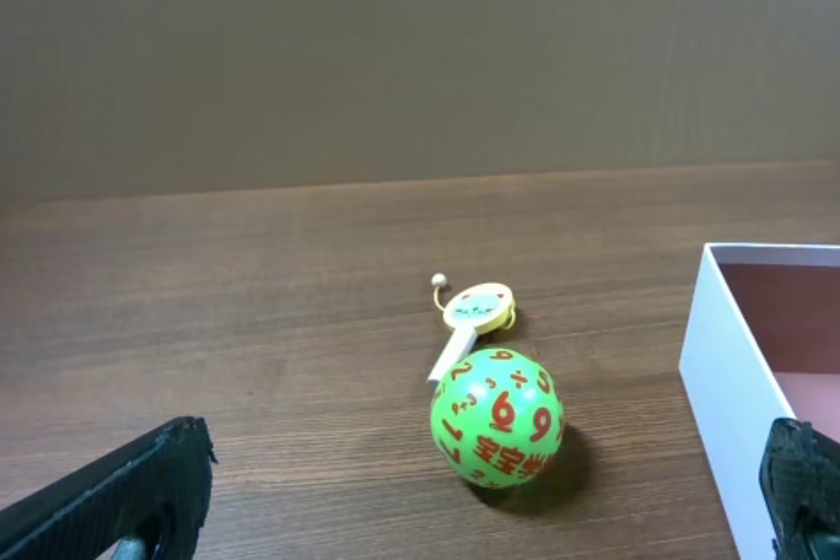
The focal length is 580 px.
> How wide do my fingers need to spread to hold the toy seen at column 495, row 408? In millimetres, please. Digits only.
63
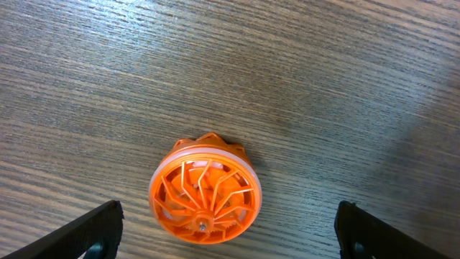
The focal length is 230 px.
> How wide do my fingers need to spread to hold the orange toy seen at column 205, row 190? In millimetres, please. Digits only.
49
